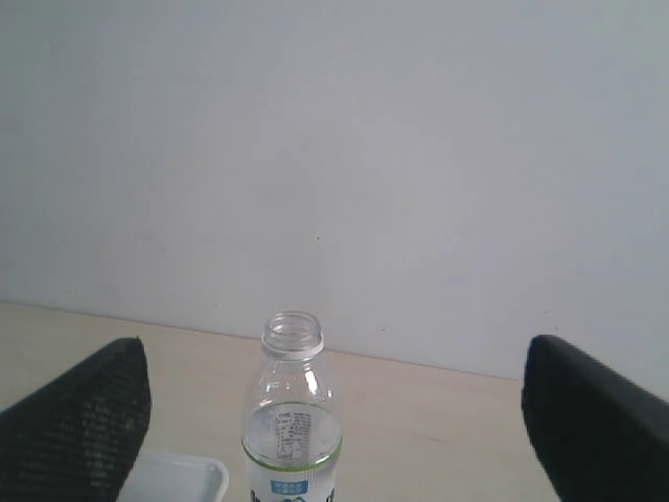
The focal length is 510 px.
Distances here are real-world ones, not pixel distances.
What's the spatial distance between the spot at pixel x=160, y=321 and the spot at pixel x=243, y=352? A rough figure will do. Answer in a sentence. I get 15 cm.
Check whether the distance from the camera to the uncapped bottle is below 80 cm. Yes
